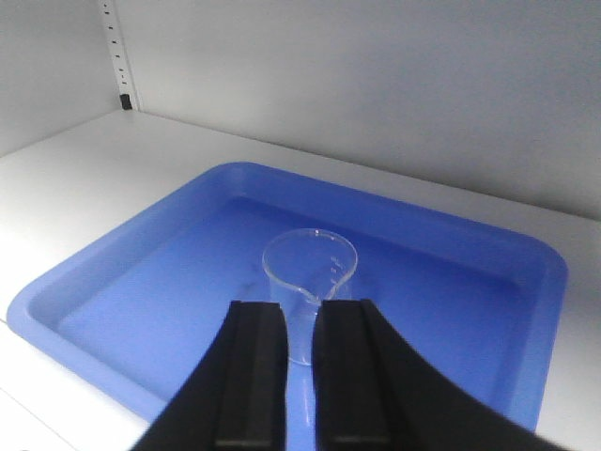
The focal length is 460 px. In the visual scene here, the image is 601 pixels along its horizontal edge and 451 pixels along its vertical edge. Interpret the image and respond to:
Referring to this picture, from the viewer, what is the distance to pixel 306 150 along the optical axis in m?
0.573

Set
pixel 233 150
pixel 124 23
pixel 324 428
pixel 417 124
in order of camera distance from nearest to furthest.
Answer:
pixel 324 428
pixel 417 124
pixel 233 150
pixel 124 23

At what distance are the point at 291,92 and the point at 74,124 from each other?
0.325 m

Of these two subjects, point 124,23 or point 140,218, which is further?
point 124,23

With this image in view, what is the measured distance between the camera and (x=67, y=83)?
62.6cm

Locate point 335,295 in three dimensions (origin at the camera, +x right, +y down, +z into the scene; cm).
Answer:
(2.3, 5.5, 29.7)

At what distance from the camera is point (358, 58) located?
478mm

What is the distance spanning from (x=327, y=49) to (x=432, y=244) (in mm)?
239

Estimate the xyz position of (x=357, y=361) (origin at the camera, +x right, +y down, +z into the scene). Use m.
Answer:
(0.010, 0.028, 0.085)

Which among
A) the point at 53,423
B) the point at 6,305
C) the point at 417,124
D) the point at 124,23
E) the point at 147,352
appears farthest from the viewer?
the point at 124,23

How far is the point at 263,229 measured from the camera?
0.424m

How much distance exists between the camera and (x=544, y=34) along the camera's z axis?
38.3cm

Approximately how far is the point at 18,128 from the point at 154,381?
45.0 centimetres

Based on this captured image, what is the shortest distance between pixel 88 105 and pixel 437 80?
482 mm

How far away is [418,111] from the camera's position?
1.550 ft

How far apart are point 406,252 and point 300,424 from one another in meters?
0.170

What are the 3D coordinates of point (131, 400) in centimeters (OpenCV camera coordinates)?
(-9.1, 10.3, 25.2)

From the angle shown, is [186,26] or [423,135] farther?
[186,26]

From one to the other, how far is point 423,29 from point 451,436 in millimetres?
429

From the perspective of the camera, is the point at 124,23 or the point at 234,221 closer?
the point at 234,221

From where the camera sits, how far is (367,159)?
0.533 meters

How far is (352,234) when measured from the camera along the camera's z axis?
41.1 centimetres

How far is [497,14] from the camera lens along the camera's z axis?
395mm
